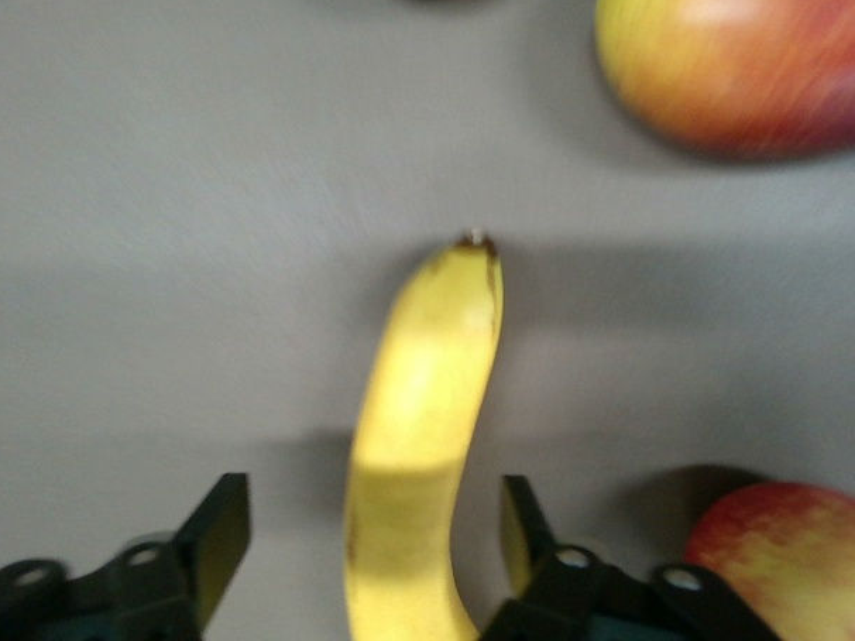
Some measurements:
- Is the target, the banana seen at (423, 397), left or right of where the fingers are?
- right
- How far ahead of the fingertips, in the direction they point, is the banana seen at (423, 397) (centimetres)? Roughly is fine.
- 1 cm
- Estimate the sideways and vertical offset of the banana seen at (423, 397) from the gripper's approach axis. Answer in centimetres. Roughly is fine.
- 2 cm to the right; 3 cm up
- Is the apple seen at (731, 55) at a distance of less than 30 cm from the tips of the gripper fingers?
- yes
